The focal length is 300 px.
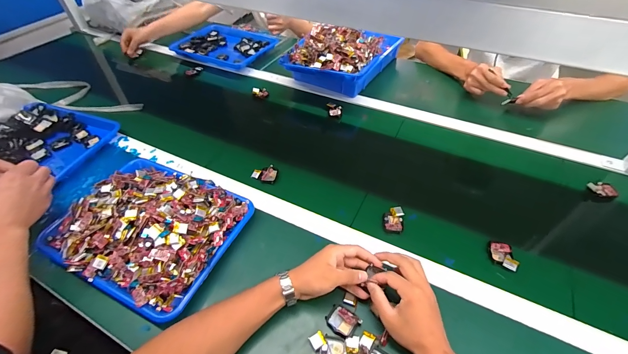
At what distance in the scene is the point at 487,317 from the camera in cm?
45.7

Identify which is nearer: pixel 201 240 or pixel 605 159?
pixel 201 240

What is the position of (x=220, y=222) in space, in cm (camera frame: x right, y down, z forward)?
(-17.1, 8.3, 54.2)

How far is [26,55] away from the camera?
109.6 cm

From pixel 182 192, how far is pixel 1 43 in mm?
1764

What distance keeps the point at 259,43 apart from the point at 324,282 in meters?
0.875

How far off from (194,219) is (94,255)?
0.166 metres

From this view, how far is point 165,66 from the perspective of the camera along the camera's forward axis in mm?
1224

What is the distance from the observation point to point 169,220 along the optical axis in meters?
0.503

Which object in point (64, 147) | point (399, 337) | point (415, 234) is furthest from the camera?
point (64, 147)

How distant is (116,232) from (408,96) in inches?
32.49

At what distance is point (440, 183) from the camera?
1004 millimetres

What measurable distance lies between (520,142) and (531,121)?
9.1cm

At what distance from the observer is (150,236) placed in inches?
19.13

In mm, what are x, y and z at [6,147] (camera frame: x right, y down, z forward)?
(-701, -67, 679)

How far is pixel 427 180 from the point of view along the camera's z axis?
102.0cm

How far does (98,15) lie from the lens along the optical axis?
1158mm

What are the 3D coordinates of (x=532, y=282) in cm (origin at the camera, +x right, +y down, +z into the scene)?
(36.4, 17.6, 49.6)

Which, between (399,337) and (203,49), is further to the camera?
(203,49)

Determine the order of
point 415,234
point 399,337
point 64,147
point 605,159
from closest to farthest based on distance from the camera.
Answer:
point 399,337 → point 415,234 → point 605,159 → point 64,147

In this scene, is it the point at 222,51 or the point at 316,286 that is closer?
the point at 316,286

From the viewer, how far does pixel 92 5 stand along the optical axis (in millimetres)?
1111

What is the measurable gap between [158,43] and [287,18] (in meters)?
0.495
